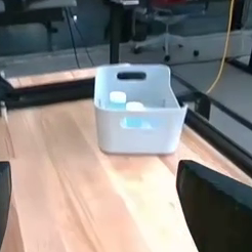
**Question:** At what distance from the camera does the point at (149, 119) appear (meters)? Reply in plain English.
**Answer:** The z-distance from the camera to the point at (149, 119) is 0.498 meters.

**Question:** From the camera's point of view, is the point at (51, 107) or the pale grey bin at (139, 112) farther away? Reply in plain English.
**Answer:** Of the pale grey bin at (139, 112) and the point at (51, 107), the one with the larger depth is the point at (51, 107).

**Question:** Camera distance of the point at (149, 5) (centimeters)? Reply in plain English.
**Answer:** The depth of the point at (149, 5) is 234.1 centimeters.

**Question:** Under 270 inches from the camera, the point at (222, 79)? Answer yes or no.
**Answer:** Yes.

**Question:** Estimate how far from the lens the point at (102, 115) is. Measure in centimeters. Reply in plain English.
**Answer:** In this image, the depth of the point at (102, 115) is roughly 49.6 centimeters.

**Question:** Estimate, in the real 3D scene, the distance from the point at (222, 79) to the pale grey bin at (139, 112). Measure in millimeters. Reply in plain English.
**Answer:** The 3D distance between the point at (222, 79) and the pale grey bin at (139, 112) comes to 2888 millimeters.

